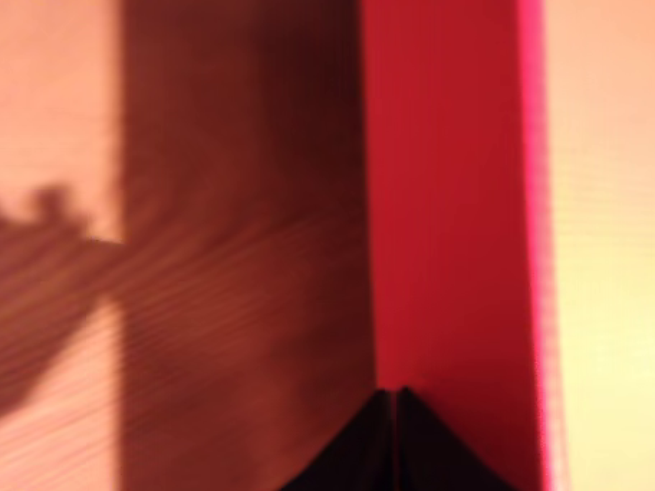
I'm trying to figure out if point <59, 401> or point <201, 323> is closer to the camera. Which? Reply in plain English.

The closer one is point <59, 401>.

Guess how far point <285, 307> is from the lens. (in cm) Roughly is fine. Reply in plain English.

26 centimeters or so.

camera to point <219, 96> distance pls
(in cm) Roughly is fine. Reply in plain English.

Its depth is about 24 centimeters.

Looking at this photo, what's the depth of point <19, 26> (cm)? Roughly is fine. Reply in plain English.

Somewhere near 19 centimeters.

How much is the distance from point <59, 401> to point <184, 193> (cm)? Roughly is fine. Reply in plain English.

8 centimeters

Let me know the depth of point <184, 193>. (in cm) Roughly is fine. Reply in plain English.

Maybe 23 centimeters.

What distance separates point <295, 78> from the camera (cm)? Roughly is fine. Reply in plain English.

The depth is 27 centimeters.

